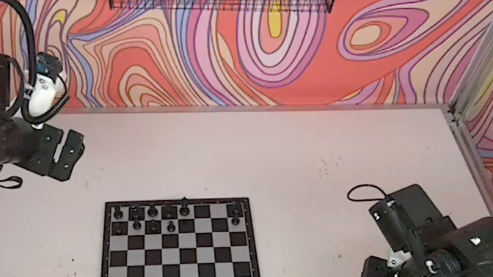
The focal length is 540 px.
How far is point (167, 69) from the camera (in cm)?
120.1
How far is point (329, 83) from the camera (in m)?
1.240
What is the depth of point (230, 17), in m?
1.114
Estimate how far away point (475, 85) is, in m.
1.214
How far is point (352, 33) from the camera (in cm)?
114.2
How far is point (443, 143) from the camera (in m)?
1.195
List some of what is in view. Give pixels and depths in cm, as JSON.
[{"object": "black white chess board", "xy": [174, 271], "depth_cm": 95.6}]
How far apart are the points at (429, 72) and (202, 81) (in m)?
0.520
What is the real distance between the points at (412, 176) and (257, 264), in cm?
41.1
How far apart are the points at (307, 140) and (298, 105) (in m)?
0.109
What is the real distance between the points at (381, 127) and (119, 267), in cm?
72.0
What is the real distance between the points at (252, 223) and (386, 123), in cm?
48.3
